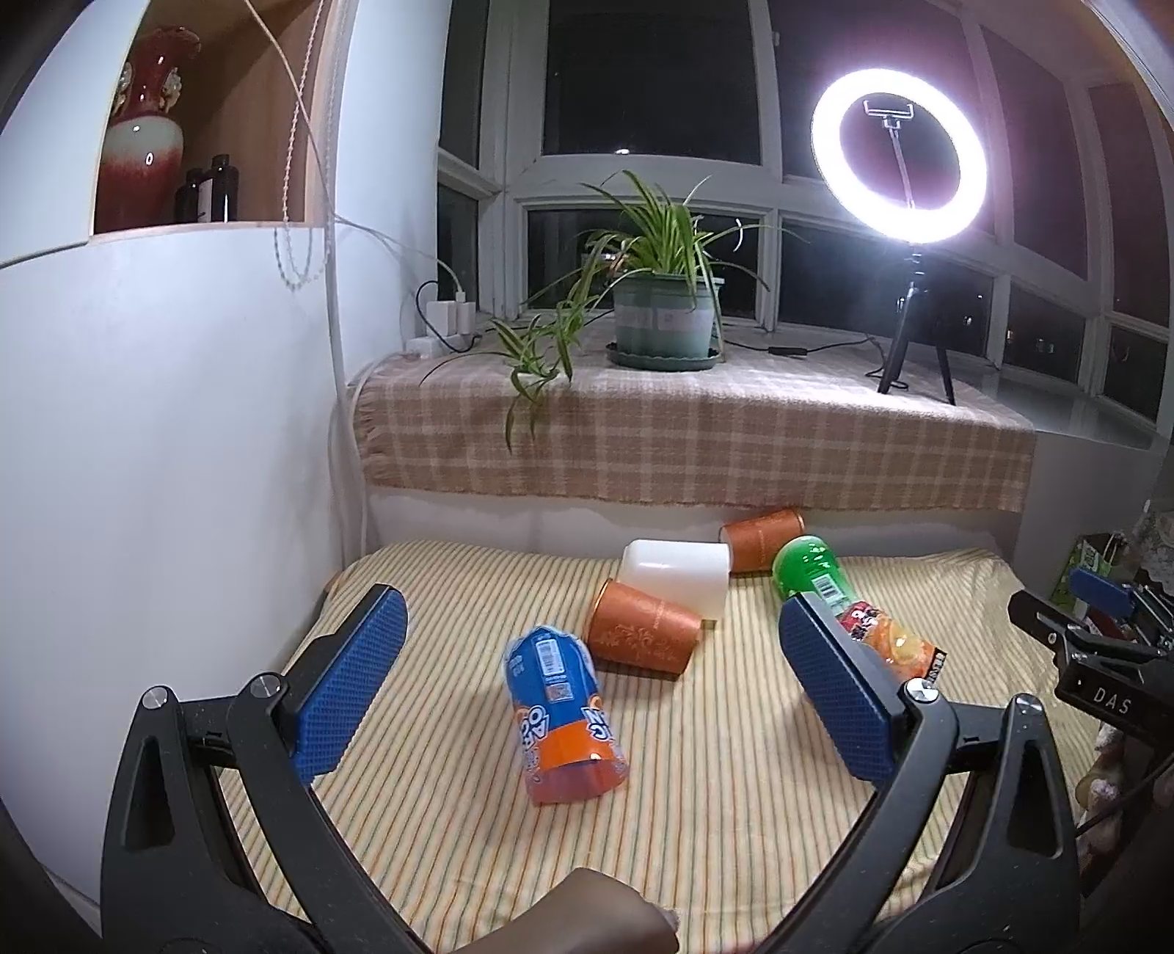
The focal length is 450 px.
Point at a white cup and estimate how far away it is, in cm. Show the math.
Position in the image: (679, 577)
Endpoints: (621, 563), (727, 584)
Apparent span = √((727 − 621)² + (584 − 563)²) = 108 px
Physical span ≈ 9.6 cm
Distance from the camera = focal length × physical span ÷ apparent span = 450 × 9.6 ÷ 108 = 40.0 cm
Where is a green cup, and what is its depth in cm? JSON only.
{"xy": [811, 573], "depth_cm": 37.9}
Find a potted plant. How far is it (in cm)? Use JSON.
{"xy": [665, 316], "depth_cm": 50.7}
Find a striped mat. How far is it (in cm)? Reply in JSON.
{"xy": [734, 793], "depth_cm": 23.5}
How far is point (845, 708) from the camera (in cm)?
6.9
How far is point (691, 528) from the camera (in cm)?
50.4
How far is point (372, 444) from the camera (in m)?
0.498
